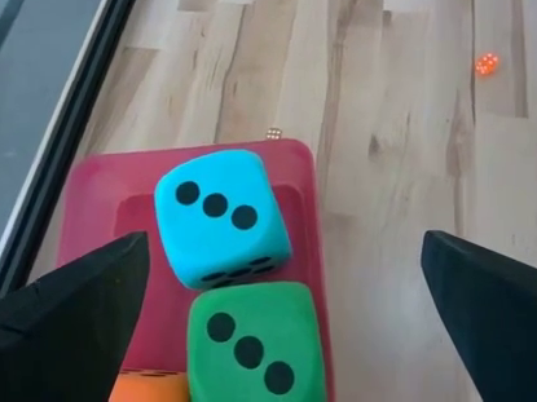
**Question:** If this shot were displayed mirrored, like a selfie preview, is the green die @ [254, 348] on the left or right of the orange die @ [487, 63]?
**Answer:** right

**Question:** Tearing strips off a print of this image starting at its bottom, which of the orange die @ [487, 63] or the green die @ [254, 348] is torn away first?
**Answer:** the green die

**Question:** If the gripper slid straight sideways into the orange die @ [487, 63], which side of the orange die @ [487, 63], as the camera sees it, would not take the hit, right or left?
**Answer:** right

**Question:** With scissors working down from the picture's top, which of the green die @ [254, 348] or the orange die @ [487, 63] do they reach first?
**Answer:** the orange die

